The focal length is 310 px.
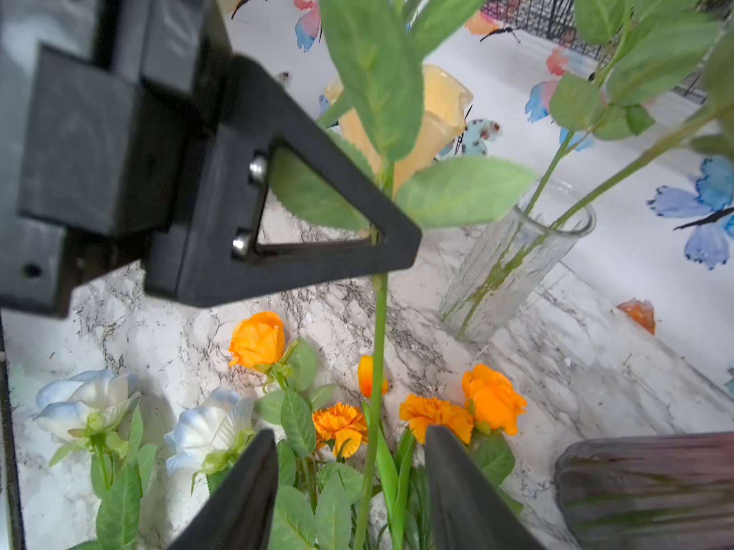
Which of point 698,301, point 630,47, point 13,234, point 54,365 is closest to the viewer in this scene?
point 13,234

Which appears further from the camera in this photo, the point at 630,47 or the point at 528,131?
the point at 528,131

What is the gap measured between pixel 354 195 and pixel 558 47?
0.506 m

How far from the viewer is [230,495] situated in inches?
2.61

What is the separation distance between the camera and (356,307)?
41.4cm

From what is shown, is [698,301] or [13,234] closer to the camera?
[13,234]

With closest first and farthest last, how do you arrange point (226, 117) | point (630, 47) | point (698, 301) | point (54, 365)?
1. point (226, 117)
2. point (630, 47)
3. point (54, 365)
4. point (698, 301)

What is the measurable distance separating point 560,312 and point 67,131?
21.20 inches

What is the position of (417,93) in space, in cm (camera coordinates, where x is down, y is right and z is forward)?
(-5.7, 1.6, 10.4)

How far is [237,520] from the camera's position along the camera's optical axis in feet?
0.216

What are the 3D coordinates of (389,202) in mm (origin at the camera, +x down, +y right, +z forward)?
(-23, 7, 104)

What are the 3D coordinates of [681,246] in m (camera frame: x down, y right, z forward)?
(-0.035, 0.405, 0.432)

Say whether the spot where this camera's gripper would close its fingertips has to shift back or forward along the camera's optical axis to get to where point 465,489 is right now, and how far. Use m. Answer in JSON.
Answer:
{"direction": "back", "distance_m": 0.023}

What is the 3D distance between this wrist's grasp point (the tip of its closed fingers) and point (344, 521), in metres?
0.186

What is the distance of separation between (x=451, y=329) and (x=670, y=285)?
0.315 m

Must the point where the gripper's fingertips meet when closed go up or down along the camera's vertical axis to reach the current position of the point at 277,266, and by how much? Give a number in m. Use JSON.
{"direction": "up", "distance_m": 0.053}

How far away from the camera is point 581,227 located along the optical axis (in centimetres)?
29.0

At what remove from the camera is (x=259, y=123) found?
0.256ft

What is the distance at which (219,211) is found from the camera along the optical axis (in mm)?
79

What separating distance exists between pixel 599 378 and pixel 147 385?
547mm

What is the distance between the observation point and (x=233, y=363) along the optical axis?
32.3 centimetres

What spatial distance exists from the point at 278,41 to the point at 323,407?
581mm

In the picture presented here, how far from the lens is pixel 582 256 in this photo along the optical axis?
1.719ft

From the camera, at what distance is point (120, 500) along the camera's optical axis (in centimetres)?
24.3

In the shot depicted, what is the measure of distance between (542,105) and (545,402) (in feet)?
1.306

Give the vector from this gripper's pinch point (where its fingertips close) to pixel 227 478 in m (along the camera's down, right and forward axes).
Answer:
(-0.005, -0.027, -0.024)

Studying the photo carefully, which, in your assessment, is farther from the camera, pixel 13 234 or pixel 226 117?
pixel 226 117
